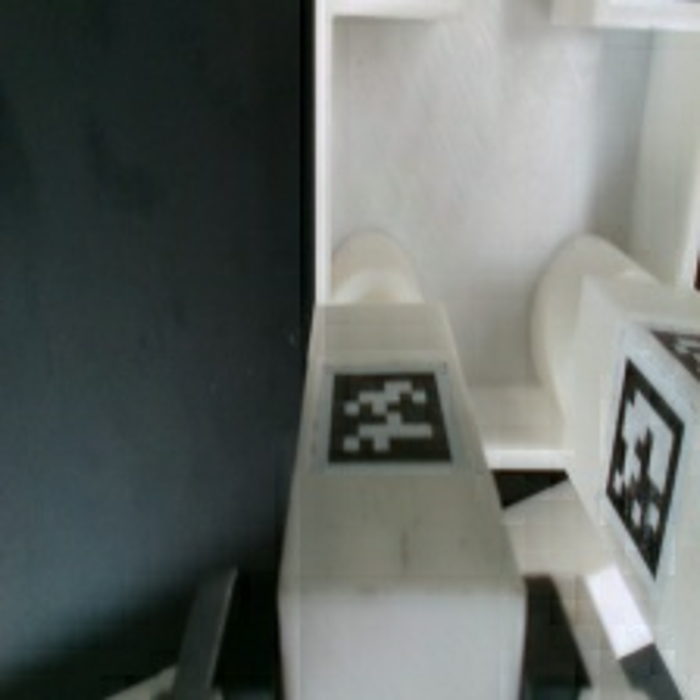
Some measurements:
> I want to know how far pixel (185, 179) is from the camera. Use cm. No need to be exact. Number only.
15
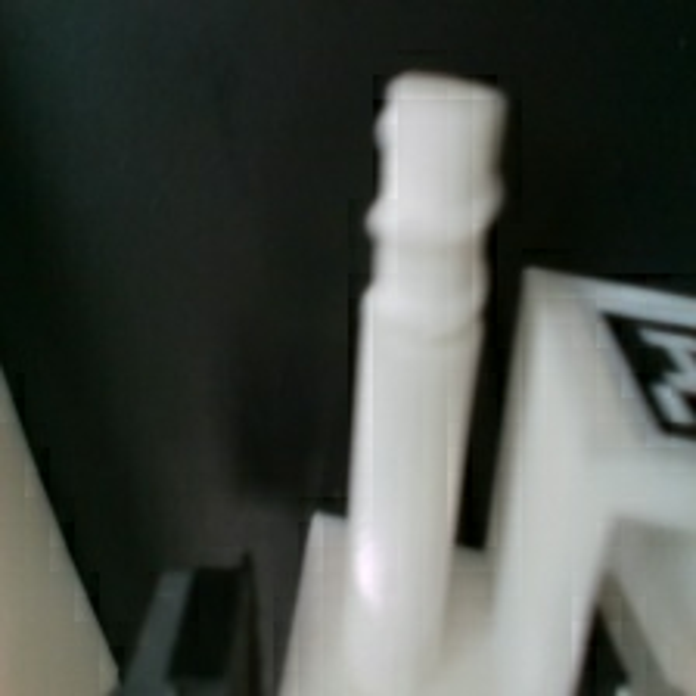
> I want to know how far pixel (20, 76) is from the camera. Use cm. No need to be exact. Number only.
8
